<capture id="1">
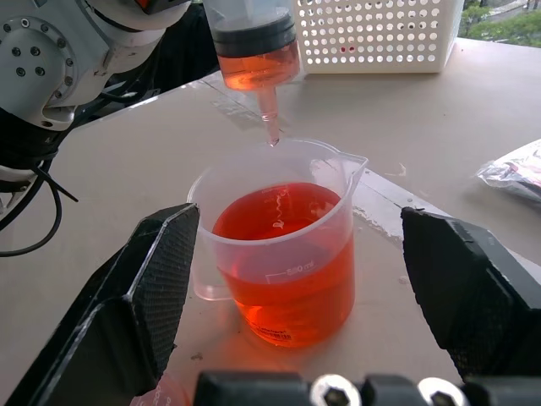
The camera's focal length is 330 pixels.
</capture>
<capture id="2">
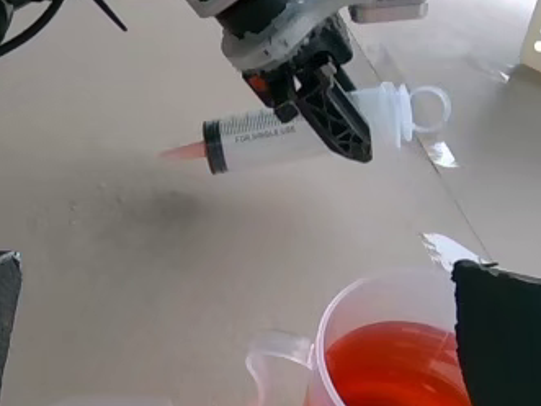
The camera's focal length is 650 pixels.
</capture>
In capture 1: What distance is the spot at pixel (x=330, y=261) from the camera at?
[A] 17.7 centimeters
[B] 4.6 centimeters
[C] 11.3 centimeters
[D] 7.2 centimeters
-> A
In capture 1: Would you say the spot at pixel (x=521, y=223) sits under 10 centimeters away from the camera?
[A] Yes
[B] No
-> B
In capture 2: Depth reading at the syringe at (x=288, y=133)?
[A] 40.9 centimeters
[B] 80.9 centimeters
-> A
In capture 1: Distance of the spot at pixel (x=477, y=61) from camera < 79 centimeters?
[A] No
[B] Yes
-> B
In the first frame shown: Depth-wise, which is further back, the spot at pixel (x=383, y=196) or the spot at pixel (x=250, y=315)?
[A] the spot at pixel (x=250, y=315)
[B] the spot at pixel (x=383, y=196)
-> B
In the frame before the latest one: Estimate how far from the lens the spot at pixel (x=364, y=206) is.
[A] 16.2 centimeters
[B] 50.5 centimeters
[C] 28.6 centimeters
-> C
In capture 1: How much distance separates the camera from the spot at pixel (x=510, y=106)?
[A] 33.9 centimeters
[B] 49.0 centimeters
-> A
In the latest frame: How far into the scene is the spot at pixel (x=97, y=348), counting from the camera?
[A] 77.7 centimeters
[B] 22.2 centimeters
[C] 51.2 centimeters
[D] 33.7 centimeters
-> D
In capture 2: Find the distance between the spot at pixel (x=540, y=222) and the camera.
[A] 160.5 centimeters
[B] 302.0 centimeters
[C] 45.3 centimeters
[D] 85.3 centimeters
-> C
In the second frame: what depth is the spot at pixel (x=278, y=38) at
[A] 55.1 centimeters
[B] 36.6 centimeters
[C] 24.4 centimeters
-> B
